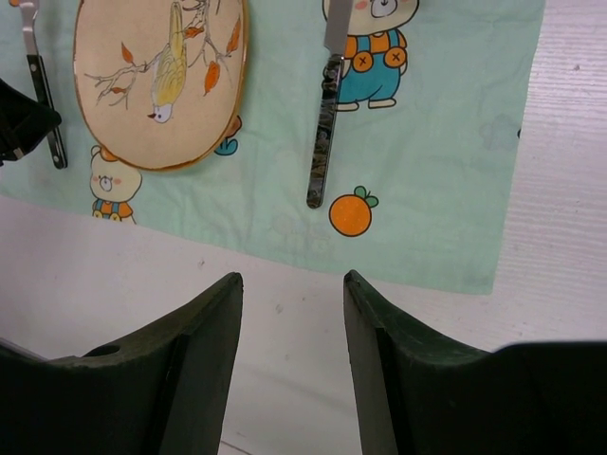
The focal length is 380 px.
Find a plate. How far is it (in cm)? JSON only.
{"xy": [158, 63], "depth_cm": 33.9}
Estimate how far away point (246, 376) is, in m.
0.359
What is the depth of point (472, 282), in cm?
26.9
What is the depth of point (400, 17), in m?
0.262
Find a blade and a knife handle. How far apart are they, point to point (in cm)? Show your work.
Blade: pixel (338, 33), depth ≈ 27.9 cm
Knife handle: pixel (332, 73), depth ≈ 28.1 cm
Difference in the image plane ≈ 3.0 cm
Depth difference = 28.1 - 27.9 = 0.2 cm
Total distance = √(difference in the image plane² + depth difference²) = √(3.0² + 0.2²) = 3.0 cm
